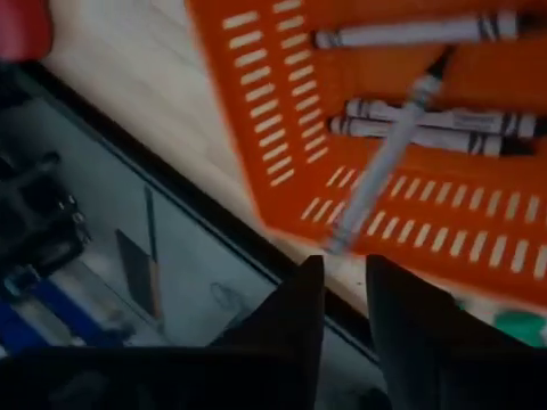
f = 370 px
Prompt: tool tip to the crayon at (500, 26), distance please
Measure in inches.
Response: 4 in

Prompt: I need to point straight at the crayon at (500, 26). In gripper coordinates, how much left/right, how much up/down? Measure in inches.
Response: 2 in to the right; 3 in up

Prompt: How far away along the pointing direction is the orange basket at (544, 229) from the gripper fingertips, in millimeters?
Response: 29 mm

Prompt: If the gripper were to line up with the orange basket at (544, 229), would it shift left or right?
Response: Right

